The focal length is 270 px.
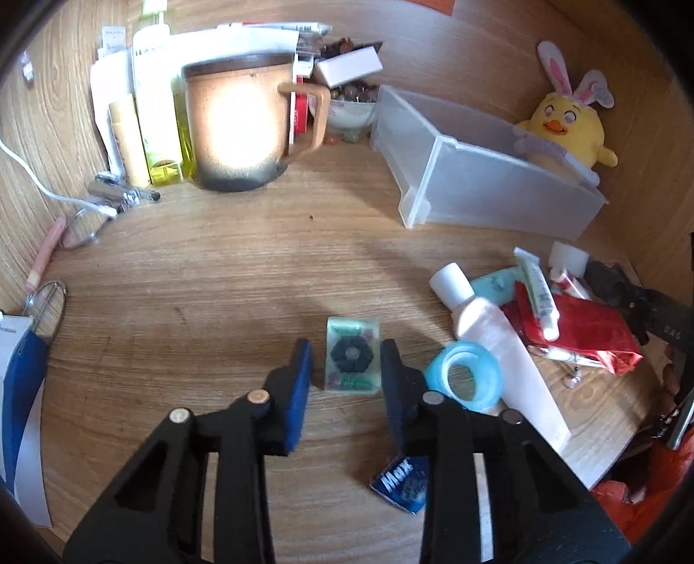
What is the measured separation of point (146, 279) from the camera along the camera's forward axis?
0.141 meters

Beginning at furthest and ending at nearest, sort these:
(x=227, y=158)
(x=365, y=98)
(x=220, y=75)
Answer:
1. (x=365, y=98)
2. (x=227, y=158)
3. (x=220, y=75)

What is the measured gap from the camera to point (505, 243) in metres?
0.211

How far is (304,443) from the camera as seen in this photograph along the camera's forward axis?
10.2 cm

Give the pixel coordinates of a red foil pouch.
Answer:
[594,333]

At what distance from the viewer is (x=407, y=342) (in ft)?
0.462

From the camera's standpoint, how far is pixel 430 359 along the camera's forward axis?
0.136m

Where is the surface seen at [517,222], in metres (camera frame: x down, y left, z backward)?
(-0.057, -0.164, -0.216)

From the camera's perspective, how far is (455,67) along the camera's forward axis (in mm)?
293

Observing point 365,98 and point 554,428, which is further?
point 365,98

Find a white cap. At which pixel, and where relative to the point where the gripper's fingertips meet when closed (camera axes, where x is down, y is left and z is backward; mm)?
[453,286], offset (-32, -61, -15)

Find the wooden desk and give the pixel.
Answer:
(207, 278)

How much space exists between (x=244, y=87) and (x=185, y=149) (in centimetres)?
9.9

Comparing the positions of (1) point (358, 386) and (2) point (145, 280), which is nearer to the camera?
(1) point (358, 386)

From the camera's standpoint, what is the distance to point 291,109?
0.612ft

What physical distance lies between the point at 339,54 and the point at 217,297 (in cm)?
28.3

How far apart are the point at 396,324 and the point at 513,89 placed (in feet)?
1.602

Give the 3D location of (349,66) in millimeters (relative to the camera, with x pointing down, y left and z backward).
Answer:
(-247, -3, -234)

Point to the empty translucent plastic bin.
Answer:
(478, 183)

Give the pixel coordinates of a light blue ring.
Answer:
[465, 377]

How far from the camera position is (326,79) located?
0.240 meters

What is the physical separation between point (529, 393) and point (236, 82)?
259 mm
